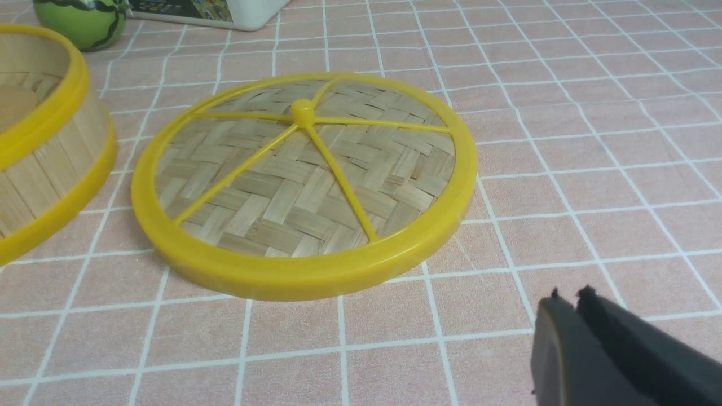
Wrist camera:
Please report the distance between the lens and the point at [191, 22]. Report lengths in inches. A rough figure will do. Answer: Looks like 21 in.
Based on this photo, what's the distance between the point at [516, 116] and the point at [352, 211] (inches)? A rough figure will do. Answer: About 7 in, straight-line.
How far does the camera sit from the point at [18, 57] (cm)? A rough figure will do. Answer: Roughly 41 cm from the viewpoint.
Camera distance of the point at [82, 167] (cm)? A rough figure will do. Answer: I'd estimate 33 cm.
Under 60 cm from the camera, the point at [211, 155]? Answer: Yep.
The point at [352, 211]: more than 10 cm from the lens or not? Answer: Yep.
